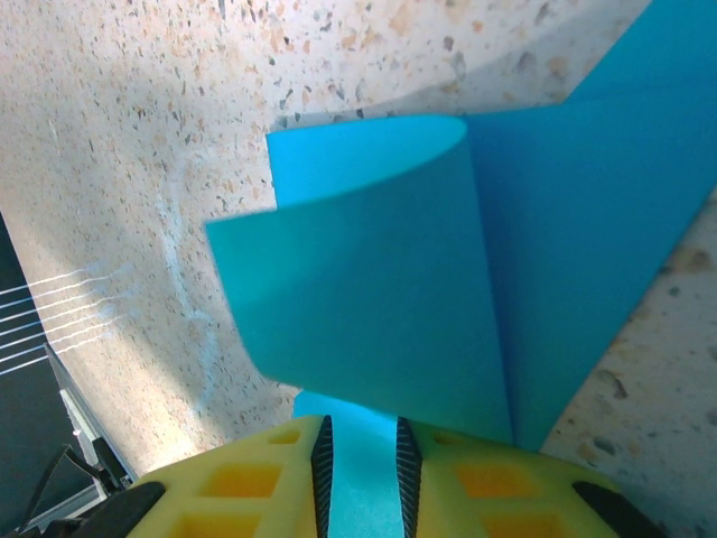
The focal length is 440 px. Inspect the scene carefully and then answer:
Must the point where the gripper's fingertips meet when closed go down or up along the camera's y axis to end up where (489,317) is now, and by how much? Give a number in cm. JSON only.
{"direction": "up", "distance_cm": 2.8}

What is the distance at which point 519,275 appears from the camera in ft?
0.197

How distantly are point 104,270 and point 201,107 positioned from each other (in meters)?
0.164

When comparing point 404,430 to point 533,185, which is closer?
point 533,185

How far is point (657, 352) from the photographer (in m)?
0.054

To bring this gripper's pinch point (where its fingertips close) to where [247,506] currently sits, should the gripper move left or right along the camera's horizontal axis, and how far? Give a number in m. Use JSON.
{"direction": "left", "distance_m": 0.016}

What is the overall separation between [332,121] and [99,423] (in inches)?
19.69

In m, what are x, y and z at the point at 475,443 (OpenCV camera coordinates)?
(0.020, 0.029, 0.075)

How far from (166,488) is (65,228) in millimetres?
272

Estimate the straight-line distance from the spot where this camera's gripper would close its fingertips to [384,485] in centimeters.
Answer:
1.7

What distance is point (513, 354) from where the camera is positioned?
6.5 centimetres

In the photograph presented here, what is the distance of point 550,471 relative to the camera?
65mm

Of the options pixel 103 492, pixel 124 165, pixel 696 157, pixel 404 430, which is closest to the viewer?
pixel 696 157

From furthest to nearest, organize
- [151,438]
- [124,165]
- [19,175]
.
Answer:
[19,175] > [151,438] > [124,165]

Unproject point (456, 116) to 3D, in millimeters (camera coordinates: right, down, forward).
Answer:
(14, -22, 62)

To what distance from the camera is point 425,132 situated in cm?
6.5

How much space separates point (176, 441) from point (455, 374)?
223 millimetres

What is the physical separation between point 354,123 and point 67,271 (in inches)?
12.65

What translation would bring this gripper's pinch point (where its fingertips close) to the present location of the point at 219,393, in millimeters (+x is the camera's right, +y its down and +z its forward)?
(-56, 12, 76)

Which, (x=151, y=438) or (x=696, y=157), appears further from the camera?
(x=151, y=438)

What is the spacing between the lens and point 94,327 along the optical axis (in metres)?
0.311

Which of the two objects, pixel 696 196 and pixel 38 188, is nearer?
pixel 696 196

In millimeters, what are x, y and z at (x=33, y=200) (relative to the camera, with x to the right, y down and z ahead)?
(-244, -55, 323)

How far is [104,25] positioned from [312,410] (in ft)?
0.443

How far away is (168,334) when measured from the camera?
0.192m

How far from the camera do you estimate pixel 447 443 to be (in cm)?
7.5

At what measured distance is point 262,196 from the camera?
0.104m
